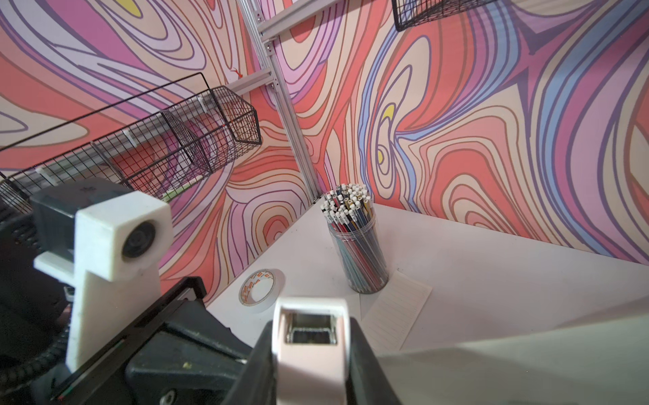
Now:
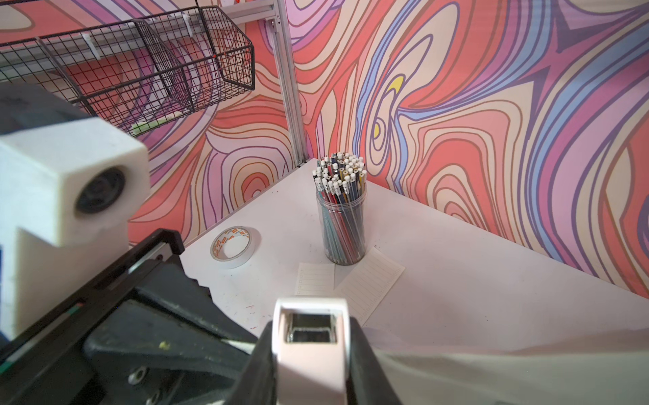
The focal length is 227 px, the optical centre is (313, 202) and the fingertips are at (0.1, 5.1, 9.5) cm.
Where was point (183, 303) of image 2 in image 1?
[203, 331]
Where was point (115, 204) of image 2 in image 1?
[149, 250]
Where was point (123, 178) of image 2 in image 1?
[154, 230]
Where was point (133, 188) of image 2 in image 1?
[161, 236]
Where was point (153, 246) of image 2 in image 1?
[180, 291]
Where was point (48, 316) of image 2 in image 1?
[100, 352]
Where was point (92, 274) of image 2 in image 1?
[133, 316]
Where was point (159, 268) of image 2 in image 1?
[184, 305]
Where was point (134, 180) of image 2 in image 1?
[161, 230]
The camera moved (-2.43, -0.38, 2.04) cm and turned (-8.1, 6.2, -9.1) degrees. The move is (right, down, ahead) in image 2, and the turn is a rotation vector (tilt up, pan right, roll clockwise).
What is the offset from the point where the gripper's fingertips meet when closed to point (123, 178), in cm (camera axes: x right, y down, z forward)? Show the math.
Same point in image 1: (154, 230)
Lens distortion: small
Corrected for the turn = (154, 230) rotated by (8.1, -6.2, 9.1) degrees = (114, 169)
Parallax in x = 114 − 123 = -9 px, too small to triangulate
Depth ≈ 8.6 cm
Right of the camera = (x − centre x) × depth / focal length = (123 − 313) × 8.6 / 227 = -7.2 cm
Down from the camera = (y − centre y) × depth / focal length = (178 − 202) × 8.6 / 227 = -0.9 cm
From the fingertips = (right, down, depth) − fingertips = (-7.2, -0.9, 8.6) − (0.1, 5.1, 9.5) = (-7.3, -6.0, -0.9) cm
Between the fingers? no
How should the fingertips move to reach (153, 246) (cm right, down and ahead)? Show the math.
Same point in image 1: (180, 291)
Lens distortion: small
Corrected for the turn = (180, 291) rotated by (8.1, -6.2, 9.1) degrees = (140, 237)
Parallax in x = 140 − 153 = -13 px
Pixels from centre = 140 − 313 = -173 px
Depth = (focal length × move right − pixels from centre × move ahead) / parallax = (227 × (-2.43) − (-173) × 2.04) / (-13) = (-551.61 − (-352.92)) / (-13) = -198.69 / (-13) = 15.3 cm
Right of the camera ≈ -10.8 cm
Down from the camera ≈ 2.8 cm
From the fingertips = (right, down, depth) − fingertips = (-10.8, 2.8, 15.3) − (0.1, 5.1, 9.5) = (-10.9, -2.3, 5.8) cm
Between the fingers? no
